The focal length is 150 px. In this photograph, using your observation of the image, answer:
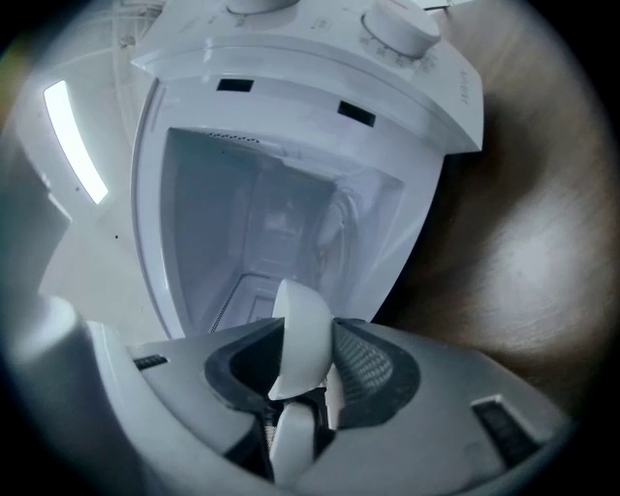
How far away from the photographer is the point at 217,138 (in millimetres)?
86

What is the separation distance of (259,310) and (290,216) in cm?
23.5

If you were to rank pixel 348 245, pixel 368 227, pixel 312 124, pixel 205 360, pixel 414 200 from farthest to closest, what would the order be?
pixel 348 245 > pixel 368 227 > pixel 414 200 > pixel 312 124 > pixel 205 360

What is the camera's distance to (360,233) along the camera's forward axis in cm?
13.8

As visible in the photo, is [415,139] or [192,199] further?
[192,199]

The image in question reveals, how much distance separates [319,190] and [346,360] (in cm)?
31.8

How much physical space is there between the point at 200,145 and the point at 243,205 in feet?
0.70

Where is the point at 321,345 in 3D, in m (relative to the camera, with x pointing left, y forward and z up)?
(-0.007, 0.093, -0.071)

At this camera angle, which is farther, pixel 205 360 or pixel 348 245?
pixel 348 245

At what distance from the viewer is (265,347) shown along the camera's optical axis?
71 millimetres

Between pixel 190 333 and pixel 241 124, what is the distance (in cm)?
22.9

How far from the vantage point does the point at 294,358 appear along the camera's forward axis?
0.269 ft

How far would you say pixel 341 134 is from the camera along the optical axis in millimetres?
74

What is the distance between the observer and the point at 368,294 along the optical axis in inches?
4.99

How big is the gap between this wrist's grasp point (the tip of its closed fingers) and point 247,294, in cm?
27.6

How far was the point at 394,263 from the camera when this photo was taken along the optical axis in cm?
11.4

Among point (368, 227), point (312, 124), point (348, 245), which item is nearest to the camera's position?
point (312, 124)

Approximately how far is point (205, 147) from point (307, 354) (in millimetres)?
185

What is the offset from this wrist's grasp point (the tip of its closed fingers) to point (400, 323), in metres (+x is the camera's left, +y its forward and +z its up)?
(-0.092, 0.012, -0.021)

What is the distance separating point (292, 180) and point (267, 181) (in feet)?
0.18

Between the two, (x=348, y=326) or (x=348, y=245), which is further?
(x=348, y=245)

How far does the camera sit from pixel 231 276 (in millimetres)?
307

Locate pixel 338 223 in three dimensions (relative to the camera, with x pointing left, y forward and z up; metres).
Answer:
(-0.037, 0.199, 0.032)

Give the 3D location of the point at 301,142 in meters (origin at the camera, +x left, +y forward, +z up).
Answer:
(0.006, 0.077, 0.062)

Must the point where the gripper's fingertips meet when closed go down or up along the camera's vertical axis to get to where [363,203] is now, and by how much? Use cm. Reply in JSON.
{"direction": "up", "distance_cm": 9.6}

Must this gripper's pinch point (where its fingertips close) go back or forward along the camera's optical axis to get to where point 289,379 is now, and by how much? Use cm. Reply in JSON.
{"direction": "back", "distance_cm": 2.8}

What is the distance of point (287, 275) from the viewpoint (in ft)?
1.35
